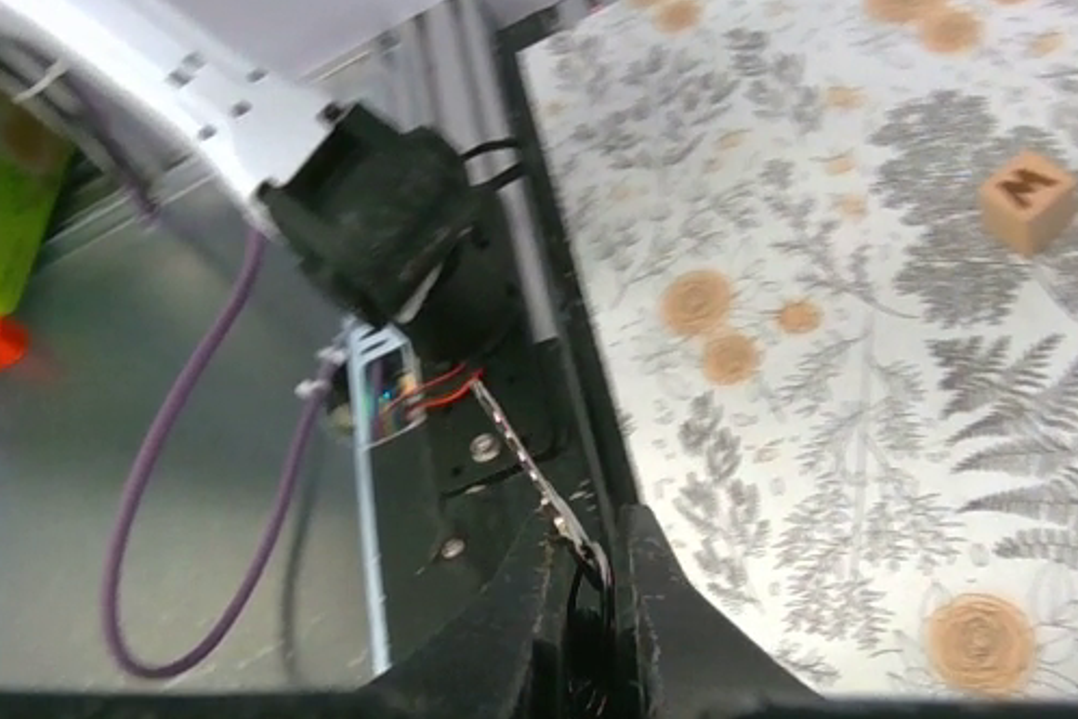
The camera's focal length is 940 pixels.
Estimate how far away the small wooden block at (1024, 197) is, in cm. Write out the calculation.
True size ≈ 3.8 cm
Endpoints: (996, 172), (1060, 230)
Size in pixels = √((1060 − 996)² + (230 − 172)²) = 86 px
Distance = focal length × true size / size in pixels = 940 × 3.8 / 86 = 41.5 cm
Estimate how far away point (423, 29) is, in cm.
69.9
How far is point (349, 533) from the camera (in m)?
0.50
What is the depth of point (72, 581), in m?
0.57
